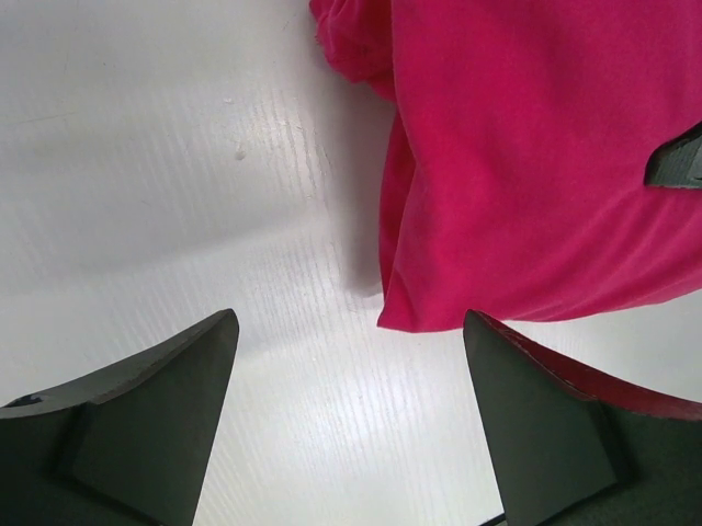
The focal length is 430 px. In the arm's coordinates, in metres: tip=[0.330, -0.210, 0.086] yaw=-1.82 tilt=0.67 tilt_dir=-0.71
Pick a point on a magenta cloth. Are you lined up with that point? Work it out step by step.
Magenta cloth: pixel (538, 106)
Spot straight below the gripper: (301, 263)
Gap right in the image ≈ 0.068 m
Gap up in the image ≈ 0.071 m
Image right, in the arm's axes = (cos(yaw), sin(yaw)) = (cos(-1.82), sin(-1.82)) = (-0.247, -0.969)
Image up, in the arm's axes = (-sin(yaw), cos(yaw)) = (0.969, -0.247)
Move = gap right × image right + gap up × image up = 0.068 × (-0.247, -0.969) + 0.071 × (0.969, -0.247) = (0.052, -0.083) m
Goal = tip + move = (0.330, -0.210) + (0.052, -0.083) = (0.382, -0.293) m
Length of the move = √(0.052² + (-0.083)²) = 0.098 m
Lined up (within 0.02 m)? 0.098 ≥ 0.02, so no
